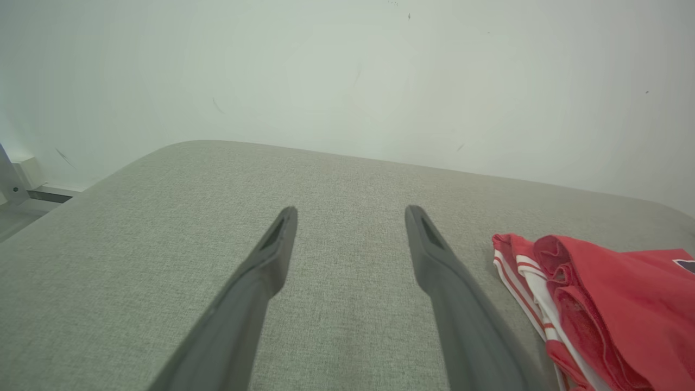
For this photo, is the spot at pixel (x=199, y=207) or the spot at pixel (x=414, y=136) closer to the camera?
the spot at pixel (x=199, y=207)
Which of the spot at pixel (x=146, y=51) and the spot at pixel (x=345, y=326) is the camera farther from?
the spot at pixel (x=146, y=51)
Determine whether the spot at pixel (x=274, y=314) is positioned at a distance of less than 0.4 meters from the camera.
yes
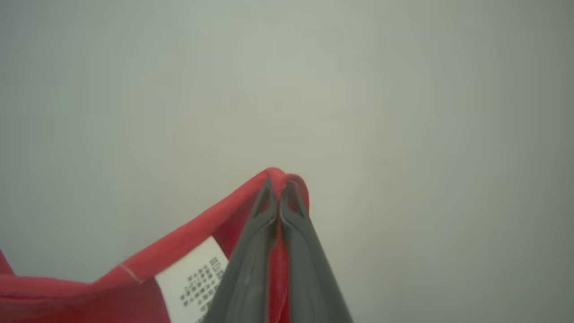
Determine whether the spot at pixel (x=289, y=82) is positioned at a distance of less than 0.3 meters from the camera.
no
